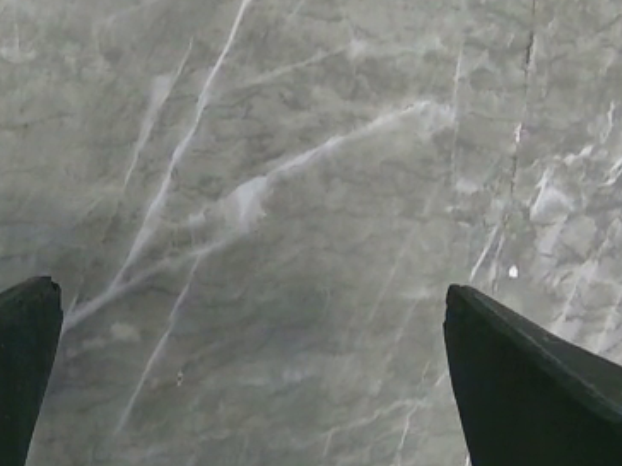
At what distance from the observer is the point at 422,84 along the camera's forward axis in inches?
9.73

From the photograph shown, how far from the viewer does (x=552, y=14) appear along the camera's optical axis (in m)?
0.278

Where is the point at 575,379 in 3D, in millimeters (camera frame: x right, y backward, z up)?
(35, -92, -20)

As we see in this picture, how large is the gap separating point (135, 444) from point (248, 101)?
0.112m

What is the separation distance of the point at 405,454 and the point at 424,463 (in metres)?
0.010

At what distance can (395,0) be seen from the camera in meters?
0.239

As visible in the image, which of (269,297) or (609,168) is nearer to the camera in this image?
(269,297)

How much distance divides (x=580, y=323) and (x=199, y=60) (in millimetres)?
201

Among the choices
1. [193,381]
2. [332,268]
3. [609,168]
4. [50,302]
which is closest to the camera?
[50,302]

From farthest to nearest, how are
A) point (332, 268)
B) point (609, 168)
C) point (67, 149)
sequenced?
point (609, 168)
point (332, 268)
point (67, 149)

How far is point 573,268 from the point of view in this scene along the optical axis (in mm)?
293

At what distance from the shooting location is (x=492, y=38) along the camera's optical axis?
26.3 cm

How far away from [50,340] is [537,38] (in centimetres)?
22.4

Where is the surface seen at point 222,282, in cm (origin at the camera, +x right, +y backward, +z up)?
(-2.8, -21.2, -1.6)

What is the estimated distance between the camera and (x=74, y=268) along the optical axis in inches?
7.44

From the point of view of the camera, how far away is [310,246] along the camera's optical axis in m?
0.227

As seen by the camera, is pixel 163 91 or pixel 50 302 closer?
pixel 50 302

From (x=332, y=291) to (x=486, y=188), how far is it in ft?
0.259

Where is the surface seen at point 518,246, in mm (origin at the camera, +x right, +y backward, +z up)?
(84, -276, -5)

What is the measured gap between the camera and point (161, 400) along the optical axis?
0.671ft

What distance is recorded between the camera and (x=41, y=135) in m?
0.182

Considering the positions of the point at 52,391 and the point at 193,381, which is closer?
the point at 52,391

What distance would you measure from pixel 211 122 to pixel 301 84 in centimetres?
3.5
